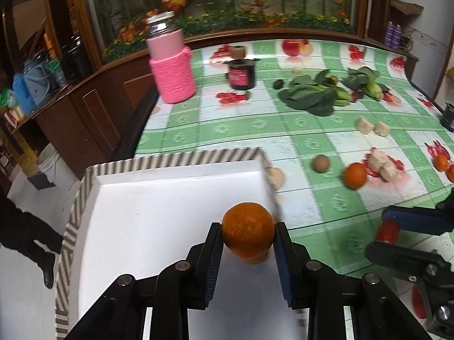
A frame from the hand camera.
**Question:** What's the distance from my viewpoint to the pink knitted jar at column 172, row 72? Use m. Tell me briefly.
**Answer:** I'd estimate 0.309 metres.

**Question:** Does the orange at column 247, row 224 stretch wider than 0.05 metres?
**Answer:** no

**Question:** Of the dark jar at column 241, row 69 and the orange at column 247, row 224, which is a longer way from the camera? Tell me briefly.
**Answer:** Farther: the dark jar

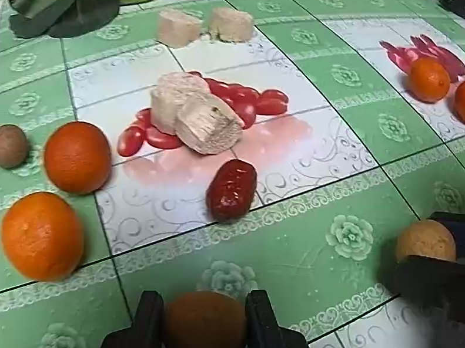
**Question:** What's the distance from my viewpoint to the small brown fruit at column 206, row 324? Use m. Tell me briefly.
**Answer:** I'd estimate 0.103 metres.

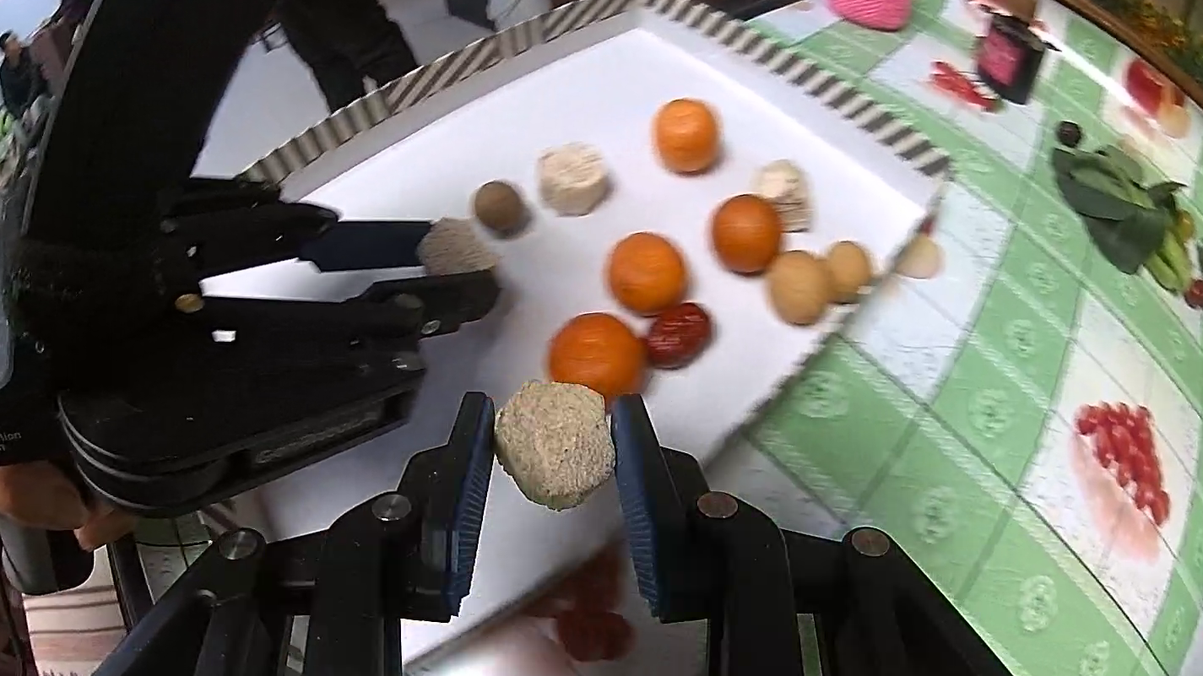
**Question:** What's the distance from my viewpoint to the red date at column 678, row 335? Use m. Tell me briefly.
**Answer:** I'd estimate 0.174 metres.

